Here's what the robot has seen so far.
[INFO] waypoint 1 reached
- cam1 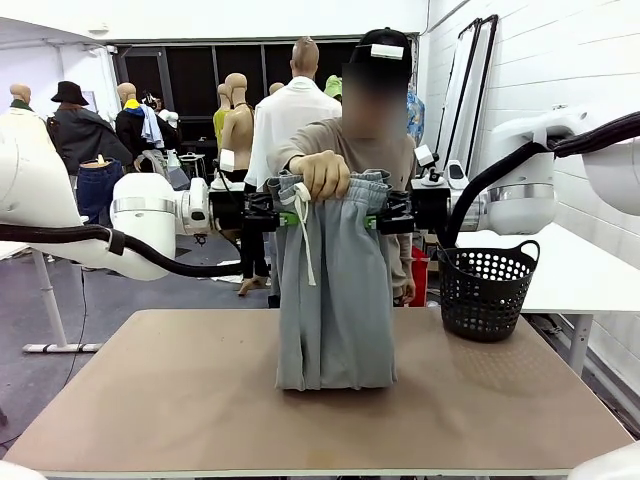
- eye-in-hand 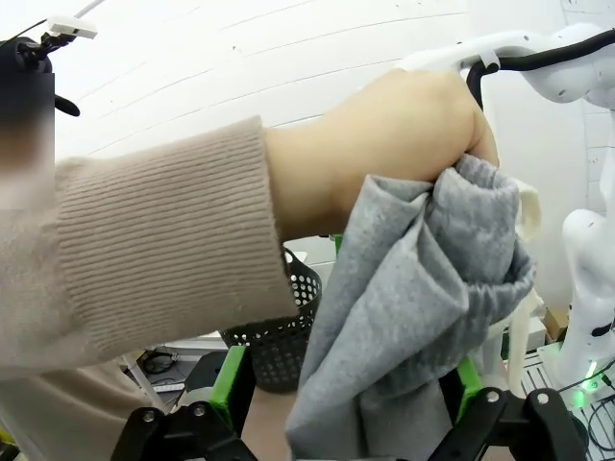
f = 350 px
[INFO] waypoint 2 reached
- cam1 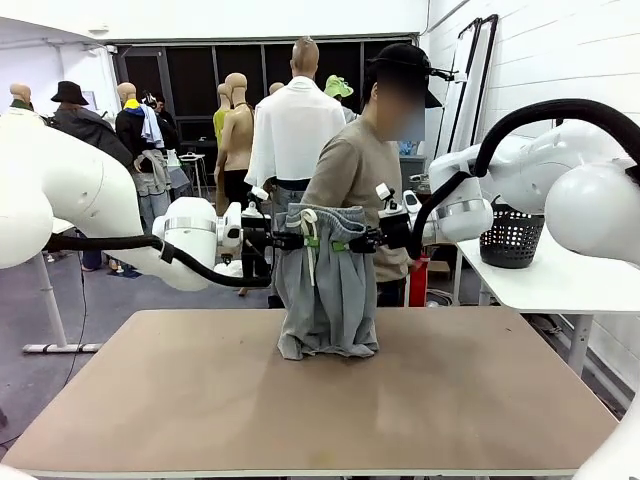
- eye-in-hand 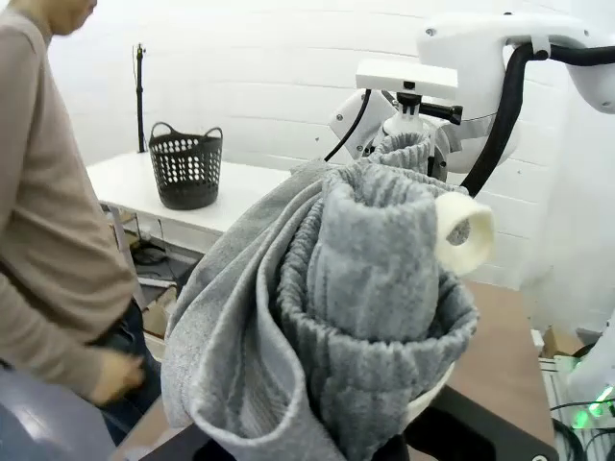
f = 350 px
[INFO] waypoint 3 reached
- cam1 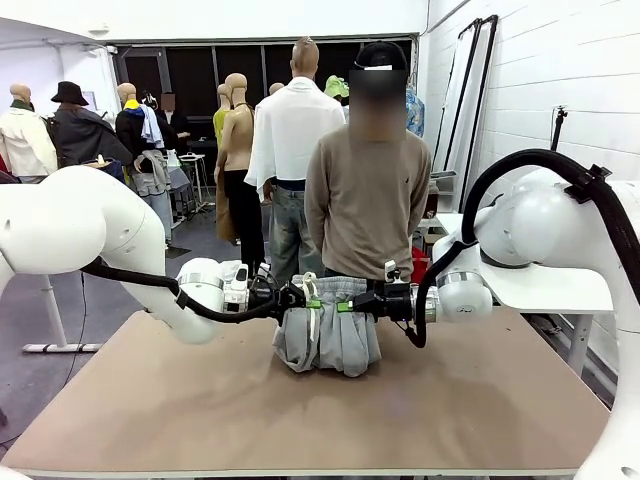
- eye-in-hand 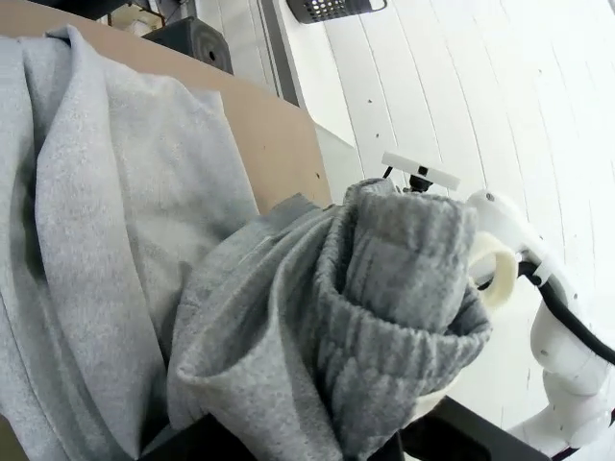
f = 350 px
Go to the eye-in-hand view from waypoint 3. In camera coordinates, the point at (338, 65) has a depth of 1.5 metres.
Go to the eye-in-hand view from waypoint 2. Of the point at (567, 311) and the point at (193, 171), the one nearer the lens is the point at (193, 171).
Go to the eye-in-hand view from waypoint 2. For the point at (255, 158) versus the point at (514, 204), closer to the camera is the point at (514, 204).
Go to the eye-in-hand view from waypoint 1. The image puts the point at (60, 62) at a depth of 1.6 metres.
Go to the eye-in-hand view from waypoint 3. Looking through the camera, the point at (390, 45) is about 1.4 metres away.
